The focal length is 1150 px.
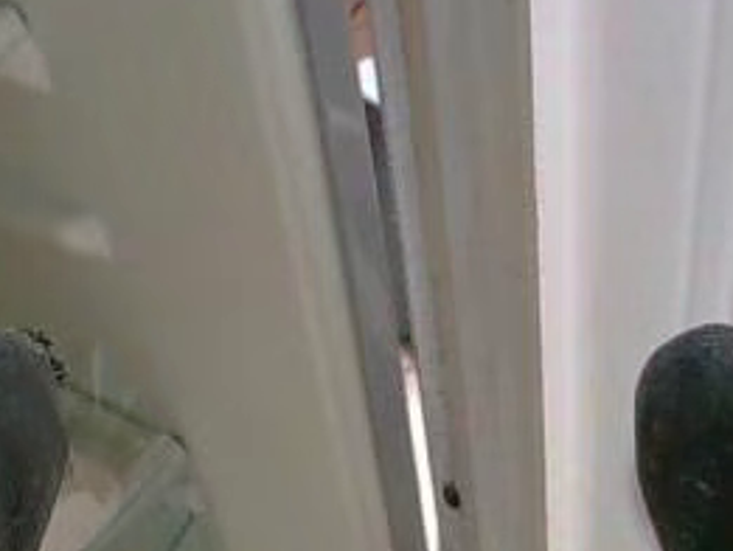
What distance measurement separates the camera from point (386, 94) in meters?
0.29

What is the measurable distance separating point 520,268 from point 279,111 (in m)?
0.08

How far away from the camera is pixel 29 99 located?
316mm

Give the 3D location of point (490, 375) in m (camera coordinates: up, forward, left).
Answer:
(-0.030, 0.338, -0.037)

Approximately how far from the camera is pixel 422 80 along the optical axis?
0.916ft

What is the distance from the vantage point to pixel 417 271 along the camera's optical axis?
1.059ft

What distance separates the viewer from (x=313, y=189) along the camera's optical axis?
0.28 metres

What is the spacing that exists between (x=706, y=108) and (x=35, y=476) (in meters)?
0.17

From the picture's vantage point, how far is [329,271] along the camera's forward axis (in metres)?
0.30

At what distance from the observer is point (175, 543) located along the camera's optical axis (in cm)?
43.4

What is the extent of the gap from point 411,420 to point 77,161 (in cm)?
13.3

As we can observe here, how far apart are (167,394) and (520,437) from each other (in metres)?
0.12

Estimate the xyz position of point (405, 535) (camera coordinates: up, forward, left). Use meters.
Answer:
(-0.089, 0.385, -0.014)

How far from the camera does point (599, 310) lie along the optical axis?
0.30 m

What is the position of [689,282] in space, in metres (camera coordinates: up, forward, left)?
(-0.002, 0.256, -0.072)

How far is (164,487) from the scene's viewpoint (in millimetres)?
408
